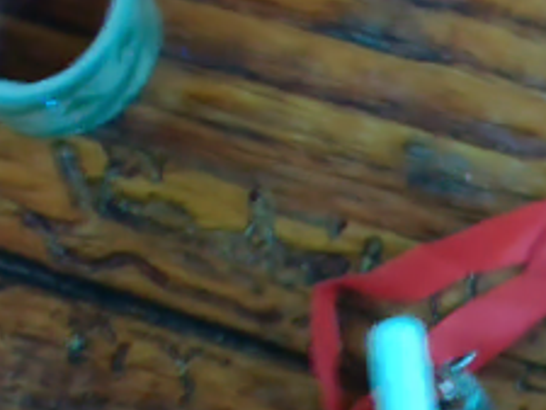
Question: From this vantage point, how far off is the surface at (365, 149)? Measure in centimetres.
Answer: 45.1 cm

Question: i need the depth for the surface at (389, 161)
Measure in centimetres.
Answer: 45.0 cm

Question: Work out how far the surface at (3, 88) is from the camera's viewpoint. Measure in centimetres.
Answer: 39.7 cm

